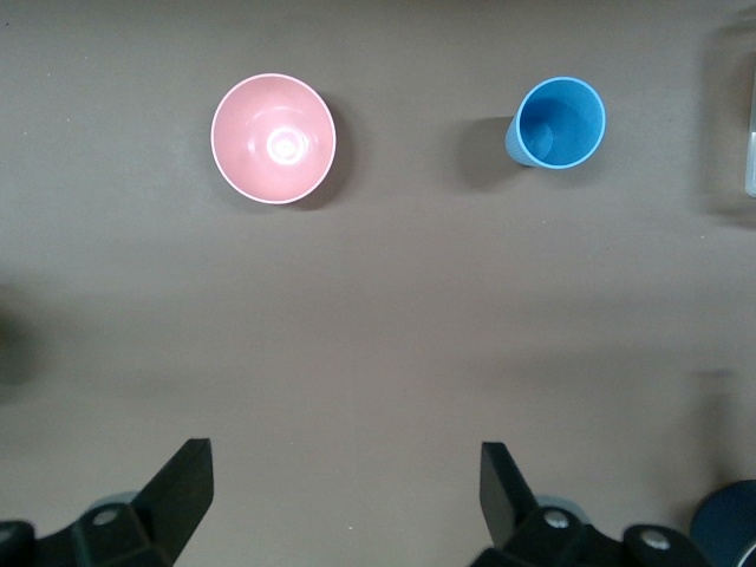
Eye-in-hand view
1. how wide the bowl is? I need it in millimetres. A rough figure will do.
About 134 mm.
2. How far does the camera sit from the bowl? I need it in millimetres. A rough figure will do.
About 527 mm.
